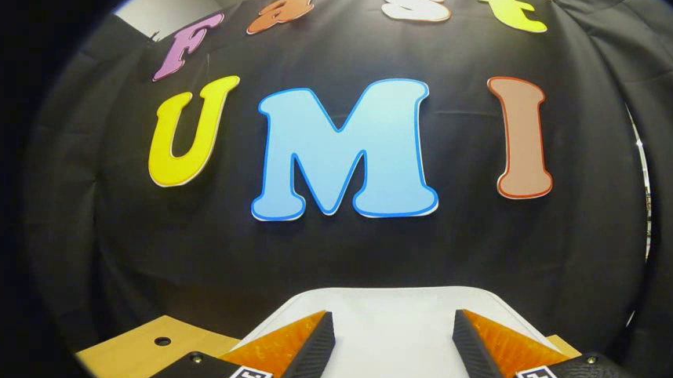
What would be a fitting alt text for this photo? Colorful cutout letters hang on a black cloth backdrop in front of an open gripper with orange and black fingers.
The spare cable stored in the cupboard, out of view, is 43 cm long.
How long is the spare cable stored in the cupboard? 43 cm
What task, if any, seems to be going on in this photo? None clear; gripper is empty
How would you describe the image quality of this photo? It is a wide fisheye view with dark corners, and the scene is lit well enough for the letters to look clear.
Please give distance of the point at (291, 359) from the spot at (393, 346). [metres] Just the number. 0.086
